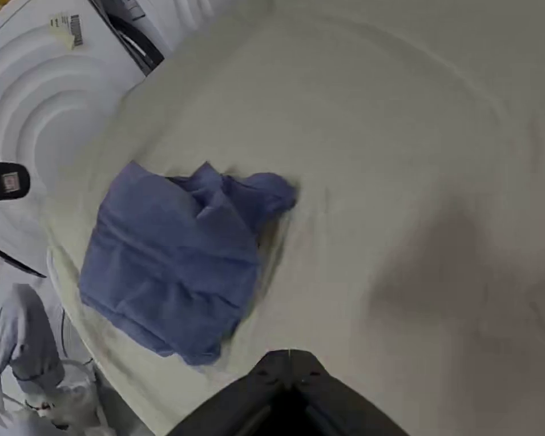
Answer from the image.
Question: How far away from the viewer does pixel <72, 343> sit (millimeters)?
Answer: 1047 millimeters

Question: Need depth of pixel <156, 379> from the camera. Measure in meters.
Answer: 0.276 meters

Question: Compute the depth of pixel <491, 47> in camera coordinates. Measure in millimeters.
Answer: 283 millimeters

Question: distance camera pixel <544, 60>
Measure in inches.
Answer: 9.6 inches

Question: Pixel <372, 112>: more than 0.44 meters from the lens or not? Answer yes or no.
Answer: no

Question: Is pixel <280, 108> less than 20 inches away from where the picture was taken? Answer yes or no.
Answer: yes

